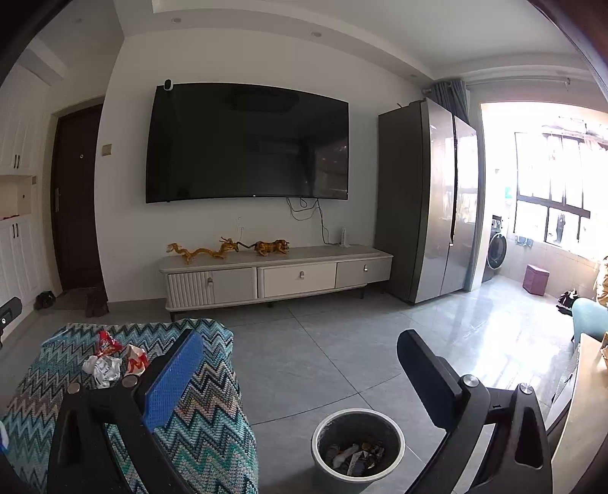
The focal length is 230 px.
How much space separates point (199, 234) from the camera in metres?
1.560

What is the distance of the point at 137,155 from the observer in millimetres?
1229

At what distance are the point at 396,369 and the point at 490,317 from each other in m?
1.277

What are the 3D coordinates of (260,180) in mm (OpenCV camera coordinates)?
(-282, -606, 1591)

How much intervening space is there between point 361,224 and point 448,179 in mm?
920

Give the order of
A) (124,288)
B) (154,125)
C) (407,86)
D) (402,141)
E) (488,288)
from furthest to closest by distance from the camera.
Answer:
(488,288)
(407,86)
(402,141)
(124,288)
(154,125)

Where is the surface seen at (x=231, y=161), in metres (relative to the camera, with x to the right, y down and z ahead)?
(-0.471, -0.716, 1.469)

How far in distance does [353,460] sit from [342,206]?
184.9cm

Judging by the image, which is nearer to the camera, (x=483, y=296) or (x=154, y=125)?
(x=154, y=125)

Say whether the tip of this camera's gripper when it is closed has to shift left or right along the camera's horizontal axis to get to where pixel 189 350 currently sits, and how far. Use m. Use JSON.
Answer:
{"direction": "left", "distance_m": 0.053}

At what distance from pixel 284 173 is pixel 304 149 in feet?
0.820

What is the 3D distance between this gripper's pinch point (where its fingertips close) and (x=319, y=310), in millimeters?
1663

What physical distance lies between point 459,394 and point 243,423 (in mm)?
404

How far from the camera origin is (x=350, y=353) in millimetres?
1244

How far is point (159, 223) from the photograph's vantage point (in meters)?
1.424

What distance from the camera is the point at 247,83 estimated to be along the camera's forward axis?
4.484 feet

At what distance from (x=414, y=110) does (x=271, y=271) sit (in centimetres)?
174.3

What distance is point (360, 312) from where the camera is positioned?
5.696ft

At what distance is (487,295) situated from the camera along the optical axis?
79.13 inches

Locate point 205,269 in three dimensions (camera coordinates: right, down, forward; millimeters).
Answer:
(-587, 31, 1382)

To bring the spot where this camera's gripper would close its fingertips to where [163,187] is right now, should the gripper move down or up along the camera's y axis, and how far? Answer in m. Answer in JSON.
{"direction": "up", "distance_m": 0.555}

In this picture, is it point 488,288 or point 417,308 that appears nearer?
point 417,308

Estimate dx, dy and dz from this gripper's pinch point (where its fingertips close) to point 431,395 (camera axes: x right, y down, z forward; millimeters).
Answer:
(52, 16, -56)

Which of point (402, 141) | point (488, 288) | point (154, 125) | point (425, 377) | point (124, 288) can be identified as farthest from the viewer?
point (488, 288)

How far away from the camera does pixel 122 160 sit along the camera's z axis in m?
1.191

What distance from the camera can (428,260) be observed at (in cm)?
169.9

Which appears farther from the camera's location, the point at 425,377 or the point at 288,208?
the point at 288,208
